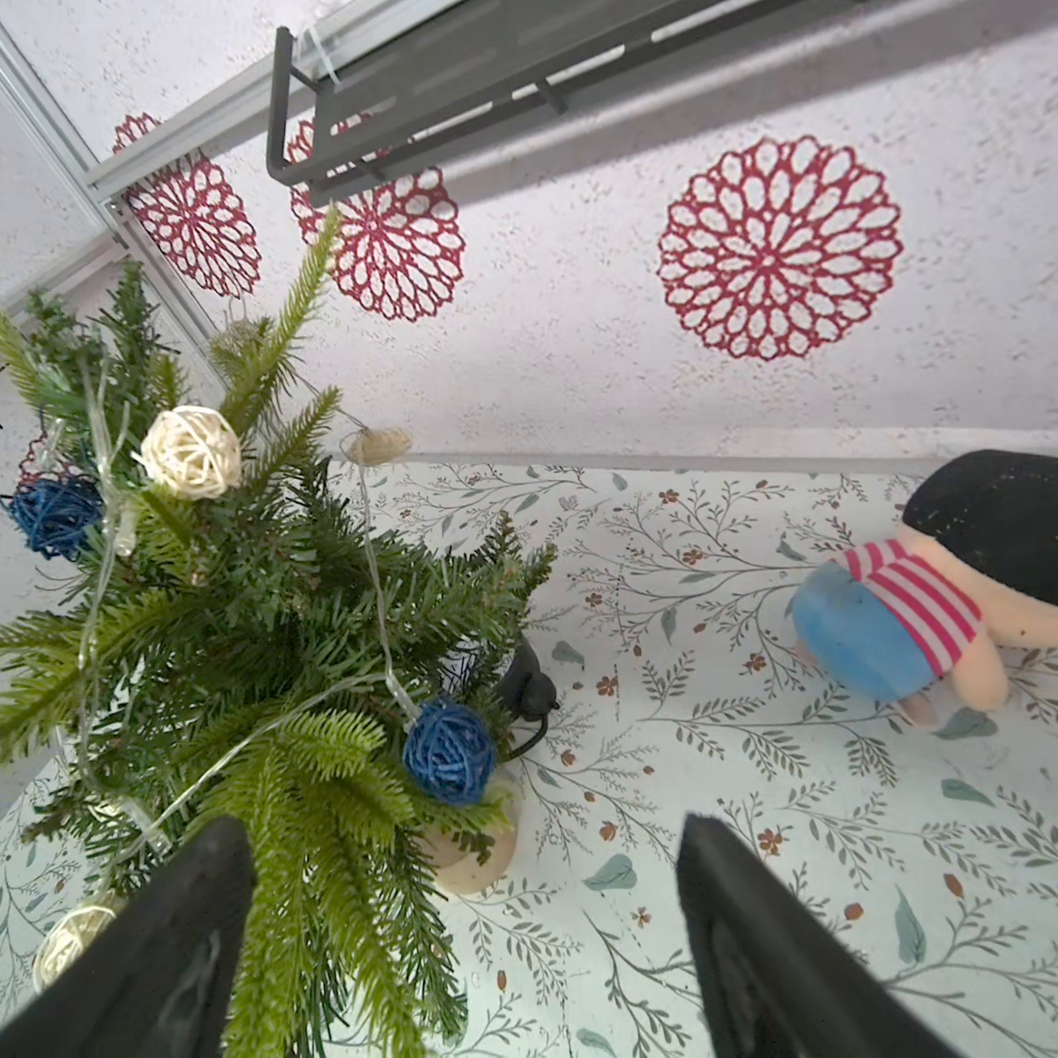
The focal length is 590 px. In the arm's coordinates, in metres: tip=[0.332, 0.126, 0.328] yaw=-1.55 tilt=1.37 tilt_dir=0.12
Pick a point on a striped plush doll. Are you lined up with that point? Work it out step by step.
Striped plush doll: pixel (954, 594)
Where the gripper would land, going straight down: below the picture
Offset right in the picture ≈ 0.191 m
Offset up in the picture ≈ 0.194 m
Picture right, in the arm's axes = (cos(yaw), sin(yaw)) = (cos(-1.55), sin(-1.55)) = (0.021, -1.000)
Picture up, in the arm's axes = (-sin(yaw), cos(yaw)) = (1.000, 0.021)
Move = offset right * picture right + offset up * picture up = 0.191 * (0.021, -1.000) + 0.194 * (1.000, 0.021) = (0.198, -0.187) m
New position = tip + move = (0.332, 0.126) + (0.198, -0.187) = (0.530, -0.061) m
Length of the move = sqrt(0.198^2 + (-0.187)^2) = 0.272 m
Lined up (within 0.02 m)? 0.272 >= 0.02, so no
